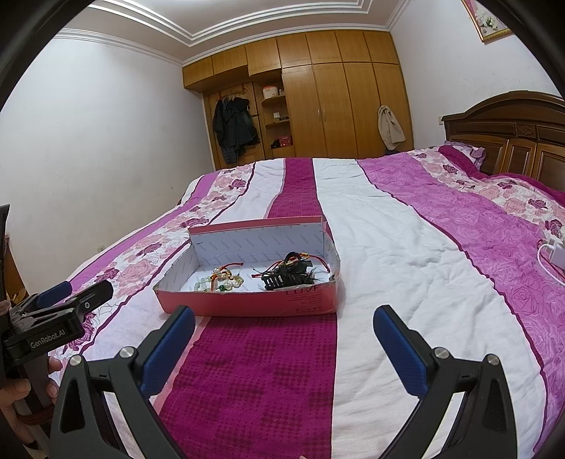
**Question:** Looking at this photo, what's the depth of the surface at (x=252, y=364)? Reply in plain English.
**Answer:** Roughly 0.211 m from the viewpoint.

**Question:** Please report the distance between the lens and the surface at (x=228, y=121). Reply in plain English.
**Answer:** 2.818 m.

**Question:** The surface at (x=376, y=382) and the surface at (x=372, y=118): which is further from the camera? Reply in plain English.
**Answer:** My answer is the surface at (x=372, y=118).

